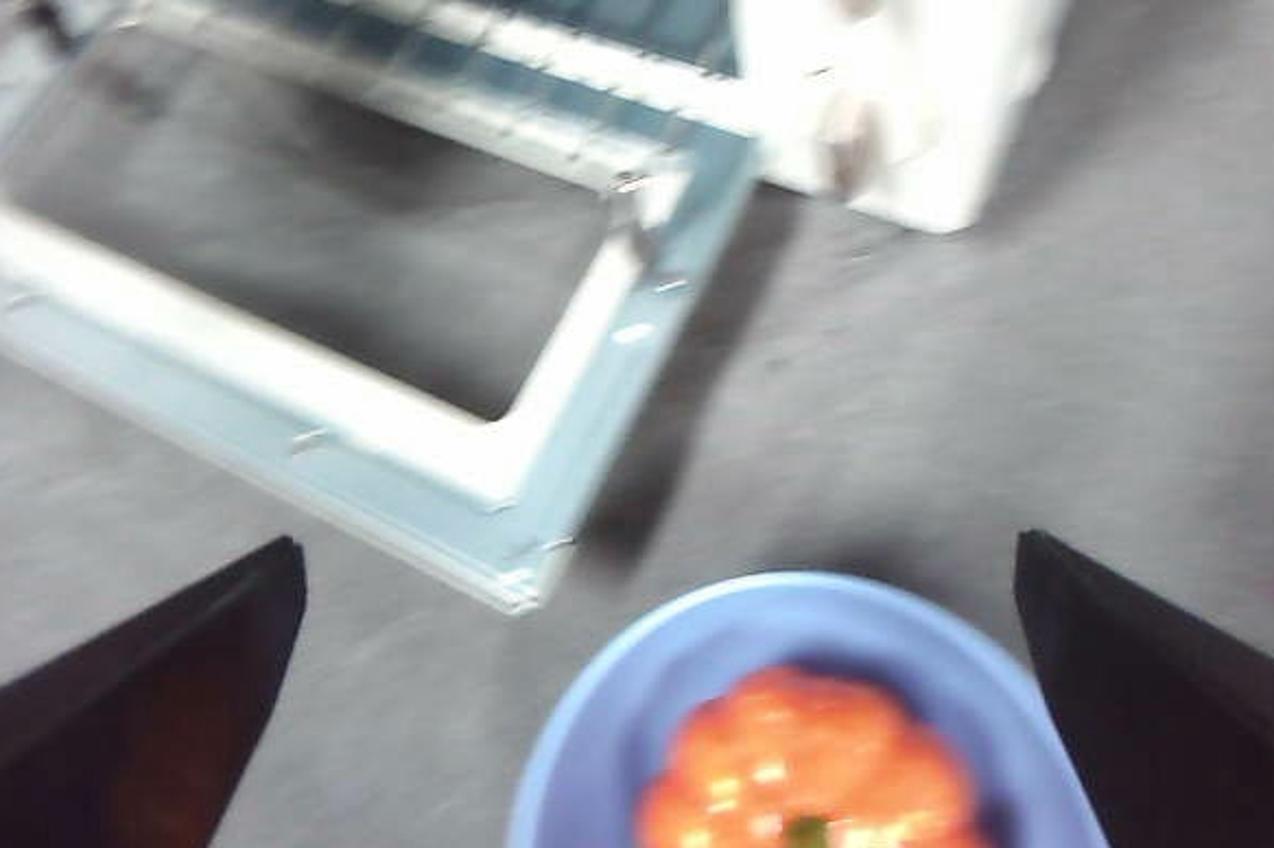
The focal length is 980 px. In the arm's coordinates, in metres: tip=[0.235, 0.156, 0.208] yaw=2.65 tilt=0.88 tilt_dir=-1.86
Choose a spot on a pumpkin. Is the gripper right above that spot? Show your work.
Pumpkin: at (805, 783)
Going straight down, the gripper lands at: (780, 701)
Offset right in the image ≈ 0.005 m
Offset up in the image ≈ -0.018 m
Image right, in the arm's axes = (cos(yaw), sin(yaw)) = (cos(2.65), sin(2.65)) = (-0.882, 0.472)
Image up, in the arm's axes = (-sin(yaw), cos(yaw)) = (-0.472, -0.882)
Move = offset right × image right + offset up × image up = 0.005 × (-0.882, 0.472) + (-0.018) × (-0.472, -0.882) = (0.004, 0.018) m
Goal = tip + move = (0.235, 0.156) + (0.004, 0.018) = (0.239, 0.174) m
Distance to move = √(0.004² + 0.018²) = 0.018 m
Lined up (within 0.02 m)? 0.018 < 0.02, so yes
